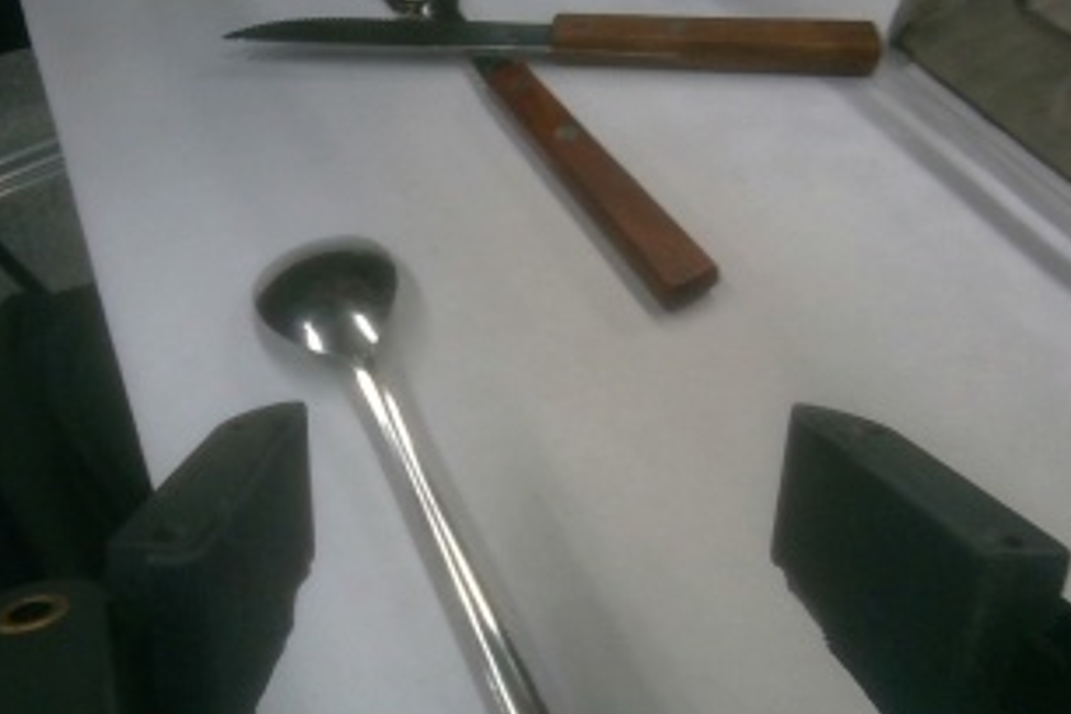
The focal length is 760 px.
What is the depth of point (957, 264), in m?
0.192
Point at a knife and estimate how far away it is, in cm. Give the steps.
Location: (729, 43)
Opposite edges: (243, 28), (880, 49)
Size in the image = √((880 - 243)² + (49 - 28)²) = 637 px
Actual size ≈ 20.0 cm
Distance = focal length · actual size / size in the image = 760 · 20.0 / 637 = 23.9 cm
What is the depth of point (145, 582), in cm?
6.6
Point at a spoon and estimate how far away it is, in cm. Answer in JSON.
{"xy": [323, 302], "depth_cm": 18.9}
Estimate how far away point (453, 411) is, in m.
0.184
